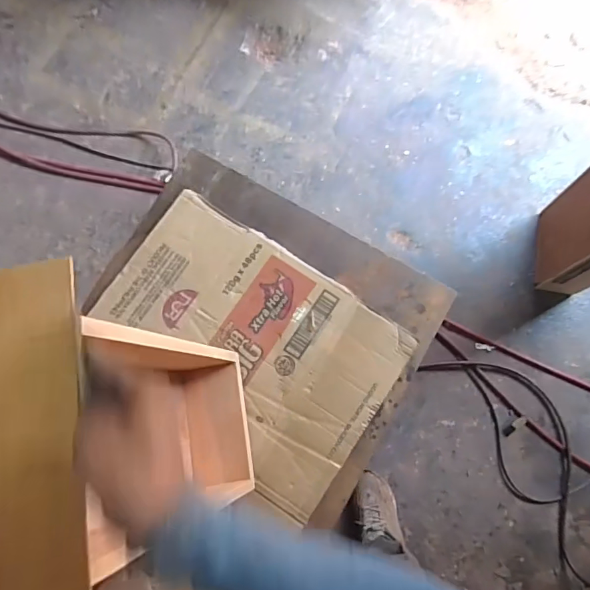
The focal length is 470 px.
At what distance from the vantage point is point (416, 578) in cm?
31.3

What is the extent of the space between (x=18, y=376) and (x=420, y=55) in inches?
65.55

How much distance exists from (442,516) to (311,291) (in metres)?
0.79

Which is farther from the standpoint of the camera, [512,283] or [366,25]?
[366,25]

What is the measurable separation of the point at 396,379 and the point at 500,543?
2.327 ft

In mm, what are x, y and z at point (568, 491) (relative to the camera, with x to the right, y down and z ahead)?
(778, 560, 1207)

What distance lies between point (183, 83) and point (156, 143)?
0.767ft

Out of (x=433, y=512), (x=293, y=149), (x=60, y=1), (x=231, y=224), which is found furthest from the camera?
(x=60, y=1)

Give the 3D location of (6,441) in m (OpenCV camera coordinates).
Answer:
(-0.235, 0.123, 0.411)

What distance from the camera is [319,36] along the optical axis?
1.67 metres

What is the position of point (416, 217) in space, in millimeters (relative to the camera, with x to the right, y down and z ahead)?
(387, -240, 1455)

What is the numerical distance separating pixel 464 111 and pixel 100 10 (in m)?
1.29

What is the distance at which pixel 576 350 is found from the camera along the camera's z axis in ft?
4.35

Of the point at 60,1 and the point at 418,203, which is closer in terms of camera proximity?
the point at 418,203

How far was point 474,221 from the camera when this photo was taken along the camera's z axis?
4.761ft

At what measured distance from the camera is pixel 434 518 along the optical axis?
123.4cm

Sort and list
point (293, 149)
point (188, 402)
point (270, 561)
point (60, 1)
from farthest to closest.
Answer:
1. point (60, 1)
2. point (293, 149)
3. point (188, 402)
4. point (270, 561)

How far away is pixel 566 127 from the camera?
4.978 feet

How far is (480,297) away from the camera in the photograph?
140.9 centimetres

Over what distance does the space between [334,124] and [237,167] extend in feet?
1.15

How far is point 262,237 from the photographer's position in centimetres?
99.3

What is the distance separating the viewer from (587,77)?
5.470 ft
